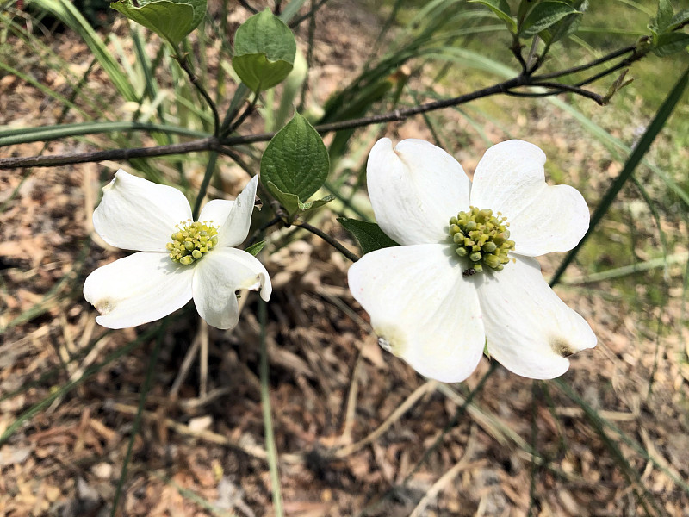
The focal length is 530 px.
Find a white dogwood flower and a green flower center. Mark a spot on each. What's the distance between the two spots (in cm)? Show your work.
White dogwood flower: pixel (469, 261), depth ≈ 16.6 cm
Green flower center: pixel (481, 239), depth ≈ 16.0 cm
Difference across the image ≈ 0.7 cm
Depth difference = 16.6 - 16.0 = 0.6 cm
Total distance = sqrt(difference across the image^2 + depth difference^2) = sqrt(0.7^2 + 0.6^2) = 0.9 cm
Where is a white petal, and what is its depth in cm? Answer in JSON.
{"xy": [421, 308], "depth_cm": 15.3}
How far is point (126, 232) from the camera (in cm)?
17.3
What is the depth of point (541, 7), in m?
0.167
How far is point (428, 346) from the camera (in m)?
0.149
